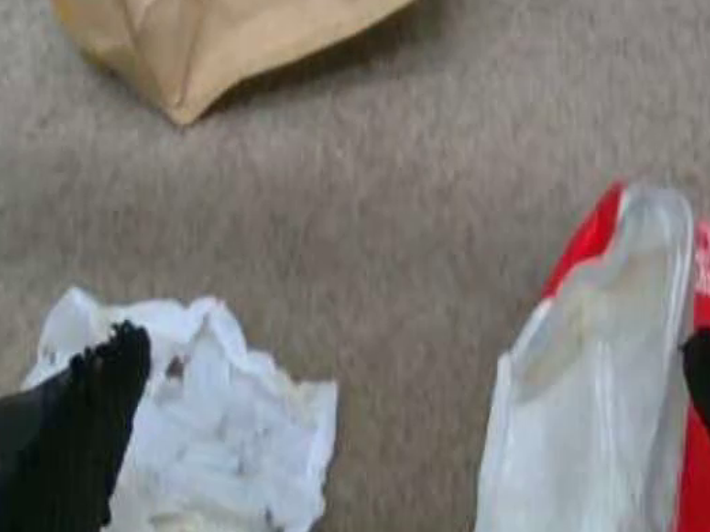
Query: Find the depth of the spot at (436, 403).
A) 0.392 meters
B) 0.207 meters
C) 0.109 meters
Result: B
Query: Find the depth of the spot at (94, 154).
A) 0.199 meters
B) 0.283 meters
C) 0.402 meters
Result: B
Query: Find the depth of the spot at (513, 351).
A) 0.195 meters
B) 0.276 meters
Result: A
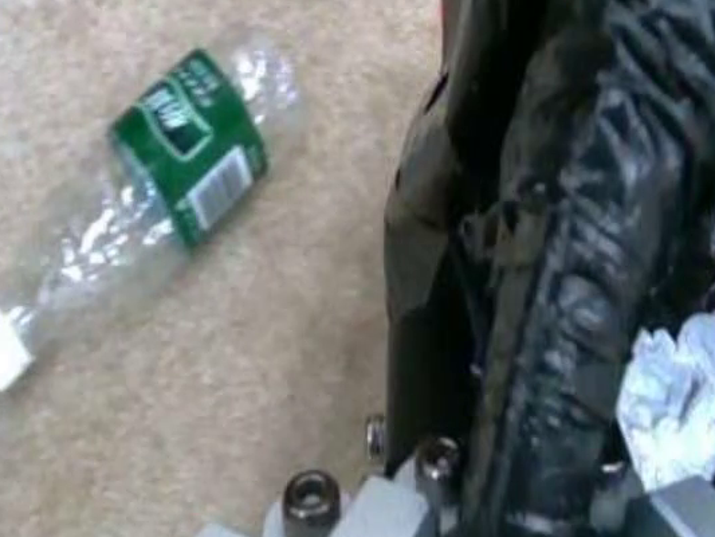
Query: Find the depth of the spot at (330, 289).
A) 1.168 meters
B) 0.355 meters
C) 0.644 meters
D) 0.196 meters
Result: B
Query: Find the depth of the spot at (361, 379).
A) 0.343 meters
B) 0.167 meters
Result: A
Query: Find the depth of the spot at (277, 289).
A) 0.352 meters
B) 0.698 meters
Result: A
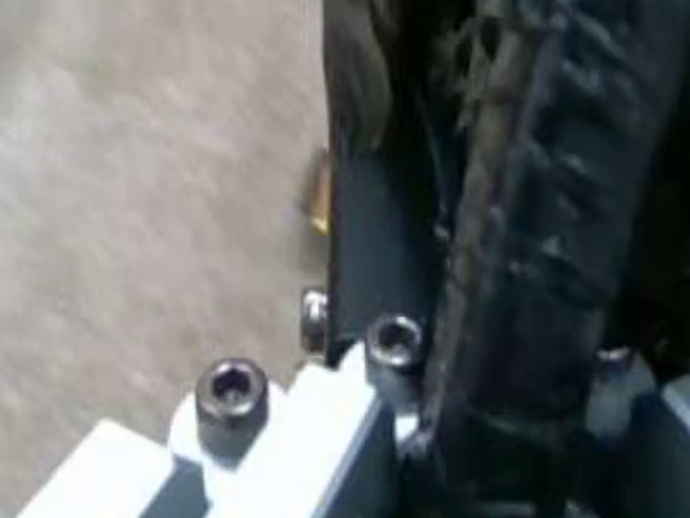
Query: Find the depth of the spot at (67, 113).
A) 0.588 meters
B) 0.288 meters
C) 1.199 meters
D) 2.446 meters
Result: A
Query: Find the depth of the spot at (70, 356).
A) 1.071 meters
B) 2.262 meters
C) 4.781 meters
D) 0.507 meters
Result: D
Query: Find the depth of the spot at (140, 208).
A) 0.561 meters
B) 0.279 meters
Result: A
